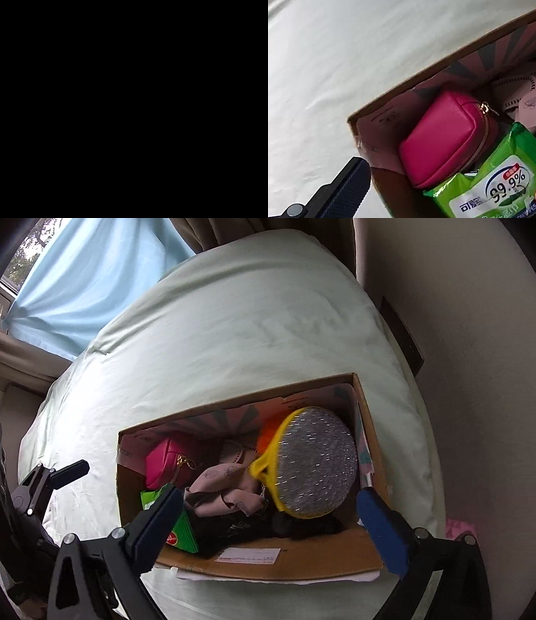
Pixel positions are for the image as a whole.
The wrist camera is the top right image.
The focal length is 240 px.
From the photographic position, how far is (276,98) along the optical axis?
0.356 metres

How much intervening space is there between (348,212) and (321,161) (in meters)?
0.220

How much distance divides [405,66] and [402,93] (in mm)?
111

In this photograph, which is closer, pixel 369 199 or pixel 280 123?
pixel 369 199

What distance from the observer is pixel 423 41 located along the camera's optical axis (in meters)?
0.289

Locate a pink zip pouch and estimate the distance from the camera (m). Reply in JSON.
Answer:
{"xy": [444, 142], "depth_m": 0.180}

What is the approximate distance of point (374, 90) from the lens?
0.296m

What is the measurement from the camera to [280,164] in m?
0.322

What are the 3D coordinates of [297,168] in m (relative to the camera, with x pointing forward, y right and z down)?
(0.309, -0.153, 0.082)

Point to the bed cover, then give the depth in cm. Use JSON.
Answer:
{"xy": [317, 49], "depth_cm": 34.9}

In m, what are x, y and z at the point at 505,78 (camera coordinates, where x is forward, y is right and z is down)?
(0.220, 0.104, -0.031)

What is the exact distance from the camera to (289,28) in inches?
15.29

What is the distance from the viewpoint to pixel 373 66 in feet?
1.003

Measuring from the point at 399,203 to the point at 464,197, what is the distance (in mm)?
50

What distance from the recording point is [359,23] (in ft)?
1.095

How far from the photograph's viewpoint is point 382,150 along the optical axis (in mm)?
202

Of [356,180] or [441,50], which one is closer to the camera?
[356,180]

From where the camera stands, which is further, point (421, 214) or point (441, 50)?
point (441, 50)

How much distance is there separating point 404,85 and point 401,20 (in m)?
0.164
